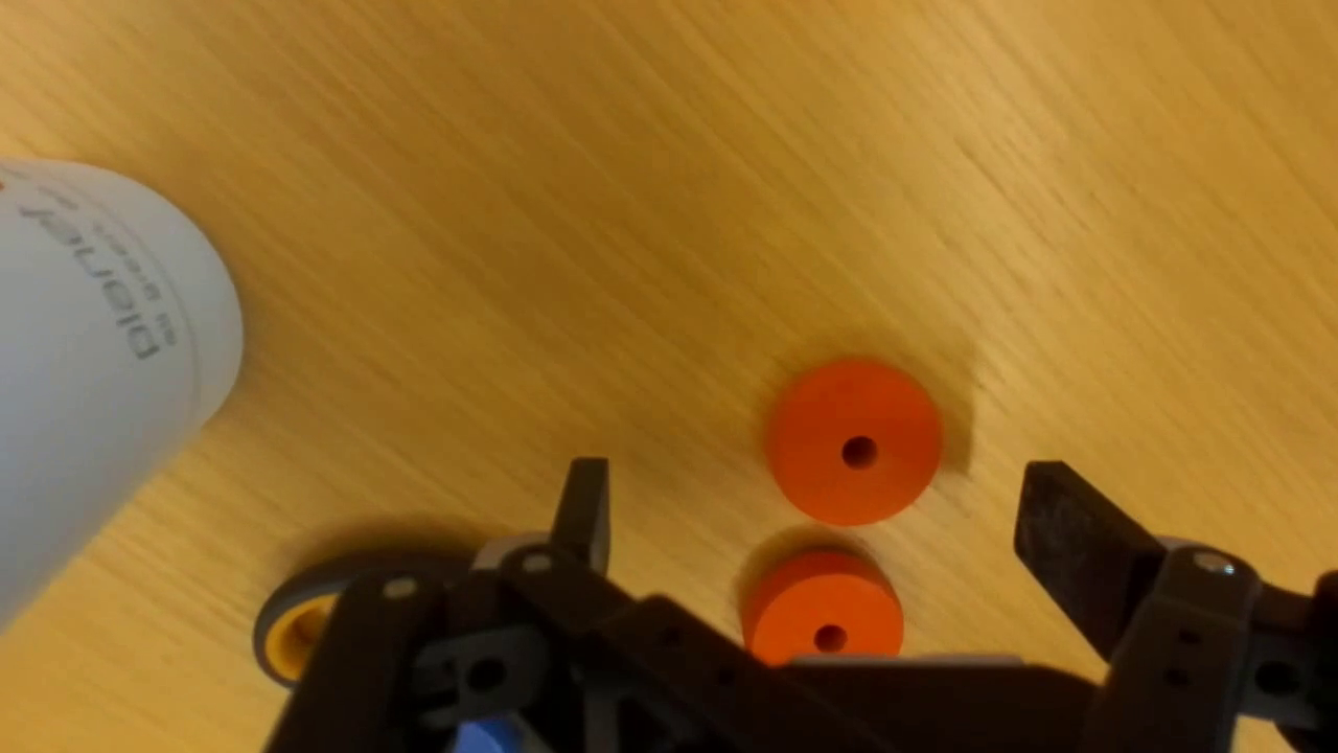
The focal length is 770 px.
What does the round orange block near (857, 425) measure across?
about 36 millimetres
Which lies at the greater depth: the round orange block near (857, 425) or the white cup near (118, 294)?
the round orange block
